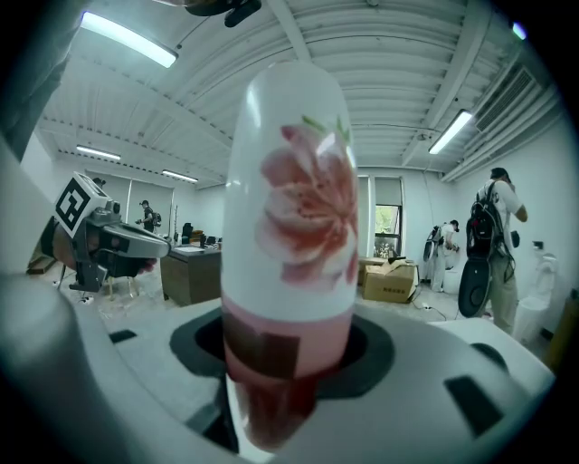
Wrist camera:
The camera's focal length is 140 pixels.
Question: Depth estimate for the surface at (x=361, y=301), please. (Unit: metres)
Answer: It's roughly 1.85 metres from the lens.

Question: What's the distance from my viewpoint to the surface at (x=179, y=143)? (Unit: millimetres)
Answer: Estimated at 2201 millimetres.

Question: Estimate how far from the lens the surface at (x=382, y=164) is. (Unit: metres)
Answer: Roughly 2.54 metres from the viewpoint.

